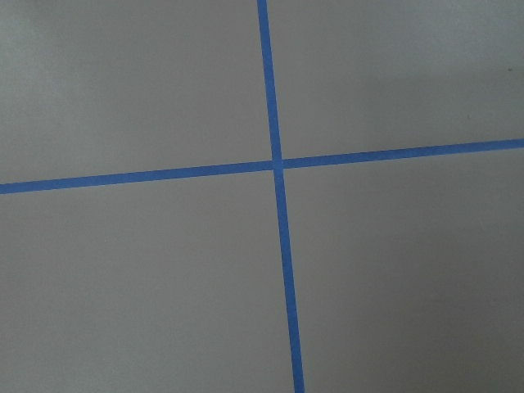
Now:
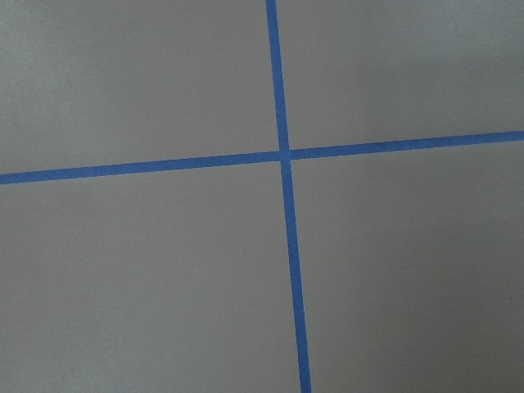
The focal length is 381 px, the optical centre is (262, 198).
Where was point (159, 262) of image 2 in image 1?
[157, 267]
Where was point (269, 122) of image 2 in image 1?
[263, 133]
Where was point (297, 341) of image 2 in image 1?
[291, 343]
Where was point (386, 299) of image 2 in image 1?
[376, 302]
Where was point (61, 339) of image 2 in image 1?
[62, 343]
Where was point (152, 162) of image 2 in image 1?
[151, 172]
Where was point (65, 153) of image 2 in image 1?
[68, 163]
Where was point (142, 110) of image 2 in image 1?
[142, 123]
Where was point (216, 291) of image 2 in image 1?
[212, 295]
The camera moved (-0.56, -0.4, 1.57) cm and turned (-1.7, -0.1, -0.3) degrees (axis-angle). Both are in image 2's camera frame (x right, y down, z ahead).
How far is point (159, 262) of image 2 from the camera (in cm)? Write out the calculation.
Match in image 1: (157, 267)
Lens distortion: small
Without the rotation = (157, 267) rotated by (1.7, 0.1, 0.3) degrees = (158, 255)
Disparity in y = 255 - 262 = -7 px, too small to triangulate
Estimated depth: about 36.4 cm
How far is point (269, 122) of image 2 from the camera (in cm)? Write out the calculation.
Match in image 1: (263, 133)
Lens distortion: small
Without the rotation = (263, 133) rotated by (1.7, 0.1, 0.3) degrees = (264, 121)
Disparity in x = 264 - 269 = -5 px, too small to triangulate
Estimated depth: about 37.2 cm
